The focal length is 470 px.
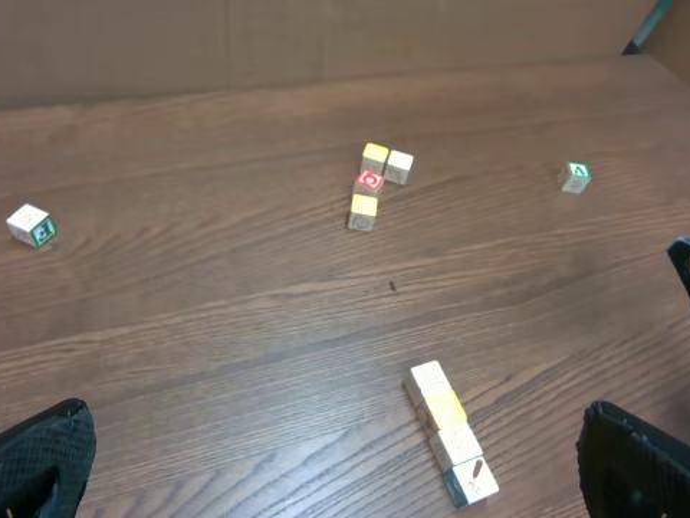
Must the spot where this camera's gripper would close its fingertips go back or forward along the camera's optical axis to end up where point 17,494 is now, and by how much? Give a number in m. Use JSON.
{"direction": "back", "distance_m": 0.029}

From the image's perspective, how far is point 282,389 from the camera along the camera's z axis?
0.440 meters

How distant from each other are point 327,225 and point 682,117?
28.75 inches

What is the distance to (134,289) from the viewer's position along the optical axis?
1.566 feet

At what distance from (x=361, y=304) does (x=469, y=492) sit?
20.8cm

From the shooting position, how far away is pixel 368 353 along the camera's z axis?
477 mm

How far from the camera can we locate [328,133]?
0.680 meters

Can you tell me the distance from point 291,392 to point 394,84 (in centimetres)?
55.7

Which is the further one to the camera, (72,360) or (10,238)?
(10,238)

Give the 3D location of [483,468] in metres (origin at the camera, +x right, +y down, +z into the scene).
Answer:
(0.117, 0.178, 0.397)

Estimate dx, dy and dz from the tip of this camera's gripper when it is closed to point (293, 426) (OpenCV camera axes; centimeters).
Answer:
(-4.2, 11.8, 32.6)

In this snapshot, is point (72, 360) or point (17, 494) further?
point (72, 360)

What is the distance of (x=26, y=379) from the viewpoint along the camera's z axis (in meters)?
0.406

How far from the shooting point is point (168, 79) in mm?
669

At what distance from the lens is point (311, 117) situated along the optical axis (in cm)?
69.5

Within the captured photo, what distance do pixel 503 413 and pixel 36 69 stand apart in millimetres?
704

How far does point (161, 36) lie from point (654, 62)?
3.162ft

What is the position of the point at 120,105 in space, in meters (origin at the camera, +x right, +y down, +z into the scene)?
(-0.319, -0.217, 0.648)

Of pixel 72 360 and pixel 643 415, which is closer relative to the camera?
pixel 72 360

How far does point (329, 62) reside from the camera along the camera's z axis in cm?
74.2

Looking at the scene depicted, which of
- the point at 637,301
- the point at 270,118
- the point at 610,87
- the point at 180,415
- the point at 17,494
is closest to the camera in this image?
the point at 17,494

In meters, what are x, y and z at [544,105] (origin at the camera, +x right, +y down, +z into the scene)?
(0.343, -0.264, 0.814)

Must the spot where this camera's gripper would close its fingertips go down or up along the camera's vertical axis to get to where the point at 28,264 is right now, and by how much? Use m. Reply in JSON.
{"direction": "up", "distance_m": 0.029}

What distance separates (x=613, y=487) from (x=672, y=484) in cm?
1.5

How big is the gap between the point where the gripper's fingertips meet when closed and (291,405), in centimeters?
35.6

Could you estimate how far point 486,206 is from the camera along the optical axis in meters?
0.637

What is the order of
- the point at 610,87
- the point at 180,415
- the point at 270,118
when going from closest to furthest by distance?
the point at 180,415, the point at 270,118, the point at 610,87
